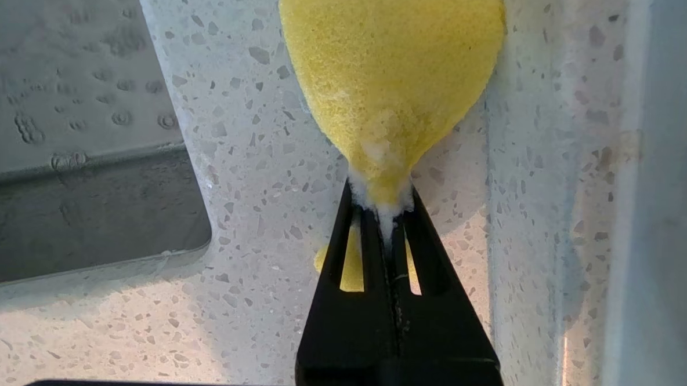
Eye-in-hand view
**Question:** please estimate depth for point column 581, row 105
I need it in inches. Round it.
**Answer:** Maybe 4 inches.

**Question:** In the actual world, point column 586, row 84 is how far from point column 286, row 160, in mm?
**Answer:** 90 millimetres or so.

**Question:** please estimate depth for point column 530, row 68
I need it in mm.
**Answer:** Somewhere near 99 millimetres.

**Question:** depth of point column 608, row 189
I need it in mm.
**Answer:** Somewhere near 97 millimetres.

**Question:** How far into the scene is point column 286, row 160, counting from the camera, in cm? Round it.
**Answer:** Estimated at 13 centimetres.

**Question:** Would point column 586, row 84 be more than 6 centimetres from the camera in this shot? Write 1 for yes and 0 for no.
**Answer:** 1

